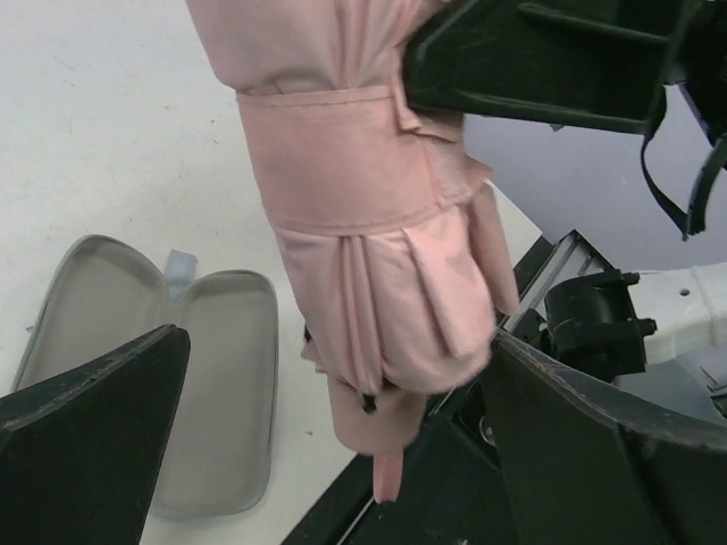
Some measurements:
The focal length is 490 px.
Q1. how far away is the surface at 335,227 from the camera in this shot
[m] Answer in JSON.
A1. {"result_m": 0.107}

Q2. How far from the camera would you say the surface at 665,451 is? [m] Answer in JSON.
A2. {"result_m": 0.062}

Q3. Tell me how far into the scene the surface at 233,315 sits, measured from the camera. [m] Answer in JSON.
A3. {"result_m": 0.401}

Q4. Estimate depth: the surface at 458,44. [m] Answer in JSON.
A4. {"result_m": 0.106}

Q5. The surface at 437,152 or the surface at 77,345: which one is farther away from the camera? Answer in JSON.
A5. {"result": "surface at 77,345"}

Q6. From the viewpoint of this shot, is the surface at 95,99 under 0.2m away? Answer in JSON.
A6. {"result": false}

